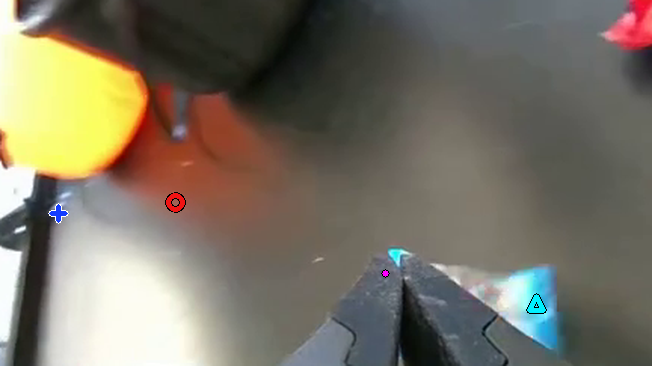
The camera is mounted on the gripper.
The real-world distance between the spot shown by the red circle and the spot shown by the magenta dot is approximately 12.5 inches.
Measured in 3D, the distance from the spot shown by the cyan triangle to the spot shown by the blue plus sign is 21.3 inches.
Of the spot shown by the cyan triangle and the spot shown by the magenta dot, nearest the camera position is the spot shown by the magenta dot.
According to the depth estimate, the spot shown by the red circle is 15.2 inches from the camera.
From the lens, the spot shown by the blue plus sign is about 22.1 inches away.
